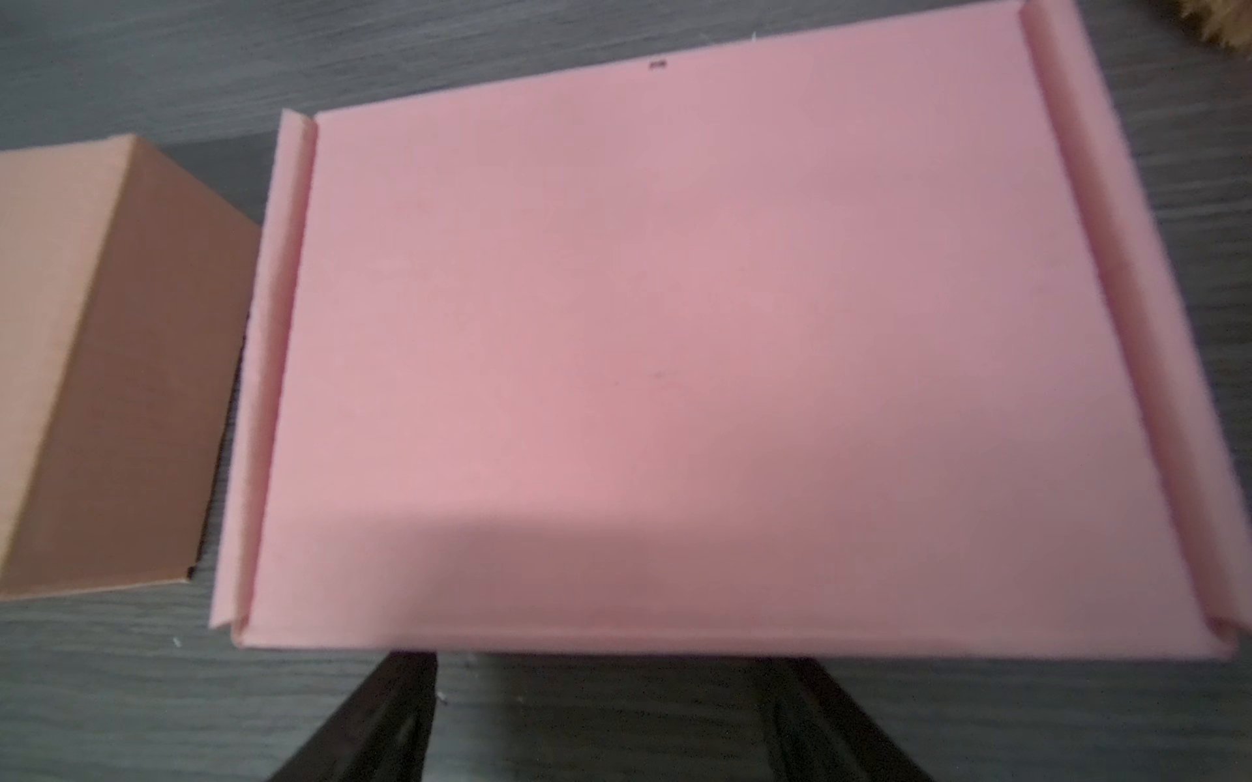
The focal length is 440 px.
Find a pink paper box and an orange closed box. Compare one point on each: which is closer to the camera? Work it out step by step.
Pink paper box: pixel (678, 338), depth ≈ 8.1 cm
Orange closed box: pixel (88, 373), depth ≈ 10.1 cm
Depths: 8.1 < 10.1
Closer to the camera: pink paper box
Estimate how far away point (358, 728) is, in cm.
6.6
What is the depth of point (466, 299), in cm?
8.8
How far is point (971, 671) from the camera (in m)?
0.09
